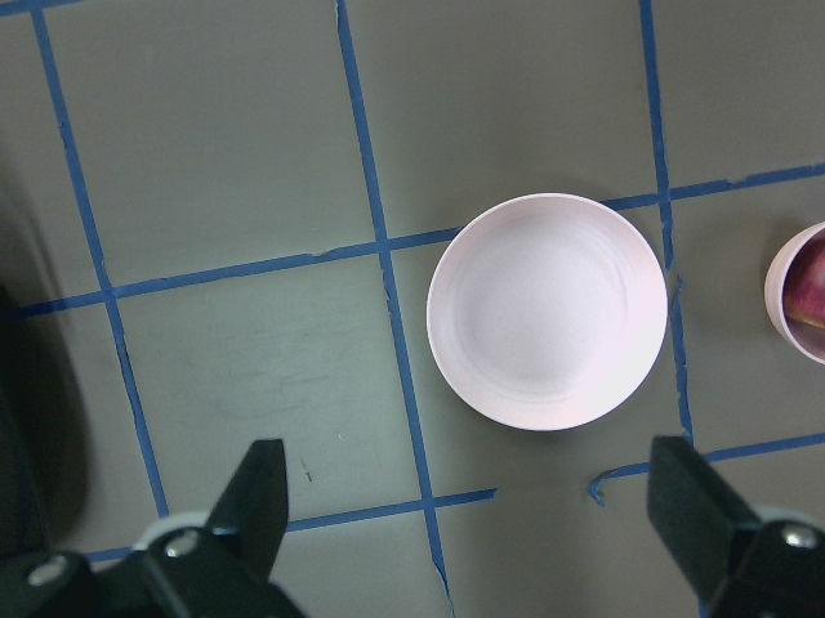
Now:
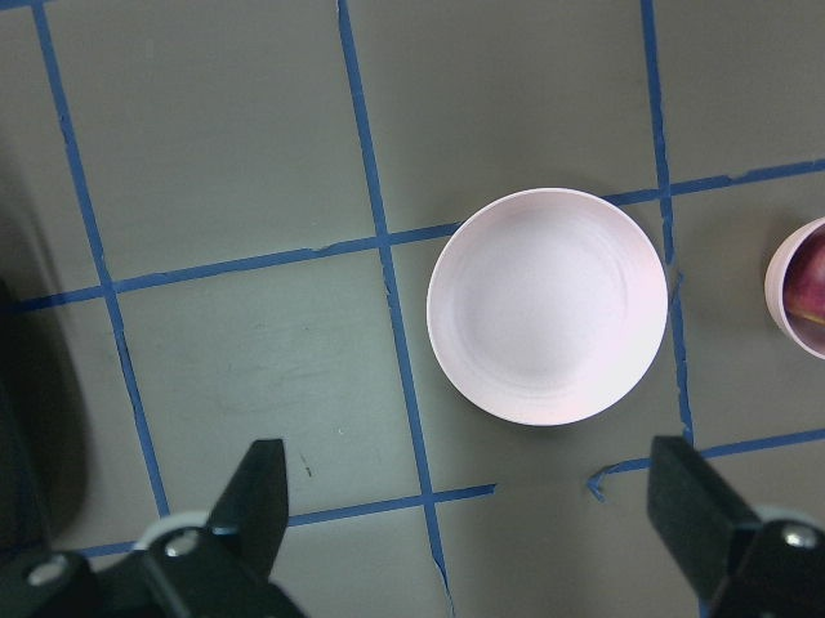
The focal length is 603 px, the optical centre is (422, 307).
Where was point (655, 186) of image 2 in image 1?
[654, 190]
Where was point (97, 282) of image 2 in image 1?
[97, 288]
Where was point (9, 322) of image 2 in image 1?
[10, 328]
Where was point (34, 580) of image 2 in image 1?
on the gripper
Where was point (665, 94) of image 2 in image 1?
[665, 99]
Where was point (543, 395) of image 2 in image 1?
[543, 400]
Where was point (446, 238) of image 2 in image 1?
[446, 244]
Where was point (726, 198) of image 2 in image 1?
[726, 203]
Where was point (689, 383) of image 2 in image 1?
[688, 387]
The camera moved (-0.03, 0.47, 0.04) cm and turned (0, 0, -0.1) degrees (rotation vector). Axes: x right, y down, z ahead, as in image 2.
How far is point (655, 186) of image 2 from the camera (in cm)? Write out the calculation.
Match in image 1: (654, 190)
Lens distortion: small
Without the rotation = (654, 190) rotated by (0, 0, 0.1) degrees = (654, 190)
Parallax in y = 190 - 186 = 4 px, too small to triangulate
Estimated depth ≈ 50.3 cm
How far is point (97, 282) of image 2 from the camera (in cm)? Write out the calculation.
Match in image 1: (97, 288)
Lens distortion: small
Without the rotation = (97, 288) rotated by (0, 0, 0.1) degrees = (97, 287)
Parallax in y = 287 - 282 = 5 px, too small to triangulate
Estimated depth ≈ 51.2 cm
